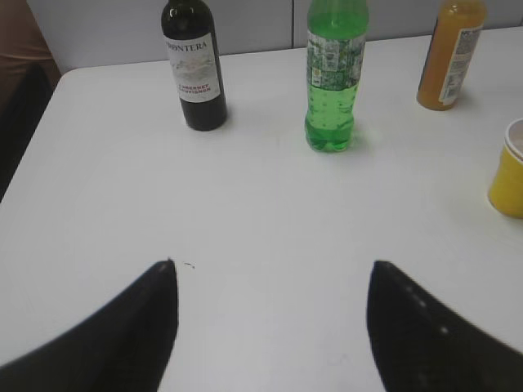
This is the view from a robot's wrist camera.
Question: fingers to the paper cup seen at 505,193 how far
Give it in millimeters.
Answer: 369 mm

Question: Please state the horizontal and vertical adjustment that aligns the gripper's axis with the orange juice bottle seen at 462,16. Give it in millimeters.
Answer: 209 mm right and 89 mm up

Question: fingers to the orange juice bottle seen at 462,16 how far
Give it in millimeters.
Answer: 436 mm

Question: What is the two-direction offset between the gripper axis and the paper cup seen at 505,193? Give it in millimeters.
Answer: 235 mm right and 77 mm down

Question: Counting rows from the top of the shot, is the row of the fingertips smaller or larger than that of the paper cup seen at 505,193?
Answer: larger

